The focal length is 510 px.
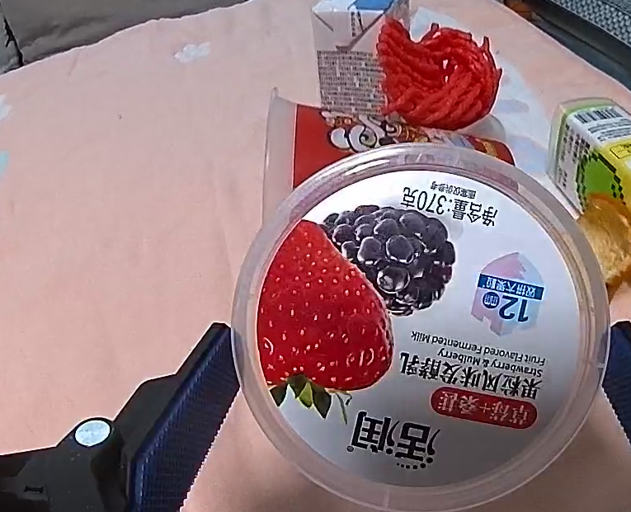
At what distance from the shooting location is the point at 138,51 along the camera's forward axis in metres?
0.50

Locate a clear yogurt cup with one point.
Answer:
(419, 331)

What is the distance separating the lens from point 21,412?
21.5 centimetres

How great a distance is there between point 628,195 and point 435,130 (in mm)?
99

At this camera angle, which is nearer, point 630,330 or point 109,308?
point 630,330

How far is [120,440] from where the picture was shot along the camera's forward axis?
0.08 meters

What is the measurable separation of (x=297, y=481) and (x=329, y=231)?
0.12 meters

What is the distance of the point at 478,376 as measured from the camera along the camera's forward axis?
10.7 centimetres

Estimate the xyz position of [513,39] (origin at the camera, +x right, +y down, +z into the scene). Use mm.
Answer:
(189, -210, 436)

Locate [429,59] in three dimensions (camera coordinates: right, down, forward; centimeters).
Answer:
(5.6, -10.0, 24.1)

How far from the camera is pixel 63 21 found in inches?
39.95

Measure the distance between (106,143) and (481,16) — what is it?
0.40 metres

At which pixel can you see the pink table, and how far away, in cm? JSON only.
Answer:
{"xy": [48, 225], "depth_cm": 31.1}

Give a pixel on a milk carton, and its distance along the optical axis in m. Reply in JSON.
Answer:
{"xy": [362, 43], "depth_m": 0.243}

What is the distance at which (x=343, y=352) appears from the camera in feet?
0.37

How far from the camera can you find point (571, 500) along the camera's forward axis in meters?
0.16

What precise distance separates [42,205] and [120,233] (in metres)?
0.09

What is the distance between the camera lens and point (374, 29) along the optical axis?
235mm

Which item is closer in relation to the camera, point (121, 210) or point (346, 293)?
point (346, 293)
